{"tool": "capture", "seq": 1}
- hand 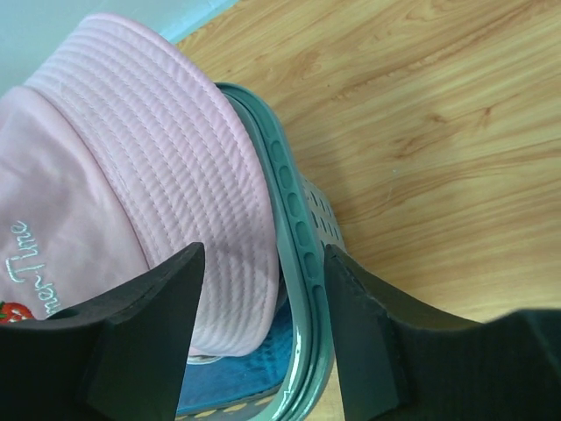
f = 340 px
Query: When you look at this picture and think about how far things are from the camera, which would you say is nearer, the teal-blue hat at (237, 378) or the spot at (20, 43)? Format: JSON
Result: {"estimate": "teal-blue hat at (237, 378)"}
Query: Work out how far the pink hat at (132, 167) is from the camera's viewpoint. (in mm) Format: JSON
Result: {"estimate_mm": 163}
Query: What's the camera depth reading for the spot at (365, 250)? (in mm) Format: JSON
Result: {"estimate_mm": 314}
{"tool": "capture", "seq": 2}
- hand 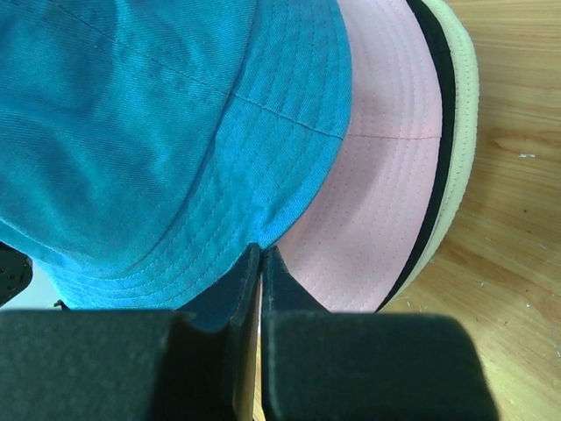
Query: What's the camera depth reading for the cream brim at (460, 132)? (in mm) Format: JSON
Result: {"estimate_mm": 175}
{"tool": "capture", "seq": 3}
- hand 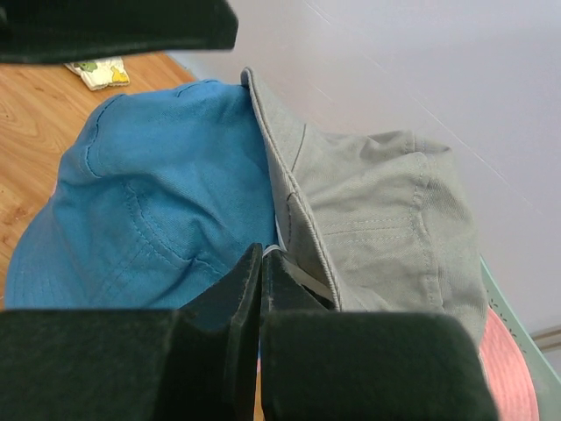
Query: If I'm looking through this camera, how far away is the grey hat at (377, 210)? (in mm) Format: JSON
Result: {"estimate_mm": 183}
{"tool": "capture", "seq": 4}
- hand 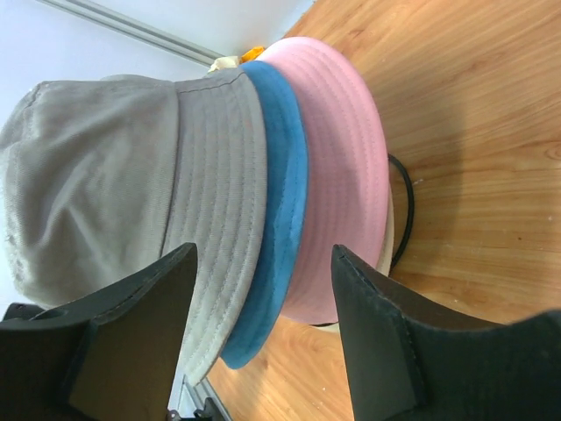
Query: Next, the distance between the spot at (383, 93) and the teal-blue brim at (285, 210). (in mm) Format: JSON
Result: {"estimate_mm": 248}
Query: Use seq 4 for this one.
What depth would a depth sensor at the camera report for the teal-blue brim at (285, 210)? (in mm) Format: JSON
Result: {"estimate_mm": 185}
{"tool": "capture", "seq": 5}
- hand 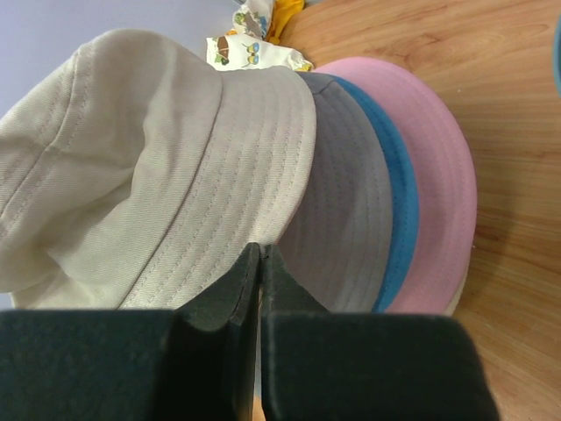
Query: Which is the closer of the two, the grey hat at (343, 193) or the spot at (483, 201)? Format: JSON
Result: {"estimate": "grey hat at (343, 193)"}
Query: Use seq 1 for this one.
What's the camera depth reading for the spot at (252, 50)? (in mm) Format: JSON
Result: {"estimate_mm": 423}
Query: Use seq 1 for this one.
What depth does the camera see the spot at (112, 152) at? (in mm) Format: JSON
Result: {"estimate_mm": 164}
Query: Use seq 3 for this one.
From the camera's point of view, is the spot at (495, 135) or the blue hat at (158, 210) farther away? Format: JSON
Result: {"estimate": "spot at (495, 135)"}
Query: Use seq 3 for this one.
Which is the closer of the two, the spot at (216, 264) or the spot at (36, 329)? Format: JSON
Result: {"estimate": "spot at (36, 329)"}
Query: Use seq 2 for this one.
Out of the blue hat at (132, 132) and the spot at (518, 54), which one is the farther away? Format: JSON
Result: {"estimate": "spot at (518, 54)"}
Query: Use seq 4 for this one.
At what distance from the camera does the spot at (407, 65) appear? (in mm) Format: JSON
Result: {"estimate_mm": 342}
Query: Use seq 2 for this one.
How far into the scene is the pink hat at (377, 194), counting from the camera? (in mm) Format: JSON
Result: {"estimate_mm": 174}
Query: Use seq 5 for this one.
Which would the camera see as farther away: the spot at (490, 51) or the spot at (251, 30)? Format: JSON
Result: {"estimate": "spot at (251, 30)"}
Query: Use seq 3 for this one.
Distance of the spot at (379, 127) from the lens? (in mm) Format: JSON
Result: {"estimate_mm": 616}
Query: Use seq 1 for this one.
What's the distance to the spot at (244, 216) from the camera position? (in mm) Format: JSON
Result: {"estimate_mm": 165}
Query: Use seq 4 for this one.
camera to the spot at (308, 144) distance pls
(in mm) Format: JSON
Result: {"estimate_mm": 211}
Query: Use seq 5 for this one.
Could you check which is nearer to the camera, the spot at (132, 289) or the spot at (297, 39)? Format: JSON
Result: {"estimate": "spot at (132, 289)"}
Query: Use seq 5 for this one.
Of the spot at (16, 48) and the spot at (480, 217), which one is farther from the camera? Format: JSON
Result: {"estimate": "spot at (16, 48)"}
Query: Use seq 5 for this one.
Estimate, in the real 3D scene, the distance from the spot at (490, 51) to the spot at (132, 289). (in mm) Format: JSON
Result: {"estimate_mm": 379}
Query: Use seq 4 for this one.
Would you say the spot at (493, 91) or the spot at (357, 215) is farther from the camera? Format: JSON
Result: {"estimate": "spot at (493, 91)"}
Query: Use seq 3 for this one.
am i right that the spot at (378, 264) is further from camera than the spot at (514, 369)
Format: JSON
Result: {"estimate": false}
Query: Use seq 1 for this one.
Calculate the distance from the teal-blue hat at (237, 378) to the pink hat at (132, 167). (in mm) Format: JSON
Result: {"estimate_mm": 128}
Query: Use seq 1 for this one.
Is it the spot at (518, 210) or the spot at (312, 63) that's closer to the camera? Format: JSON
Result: {"estimate": "spot at (518, 210)"}
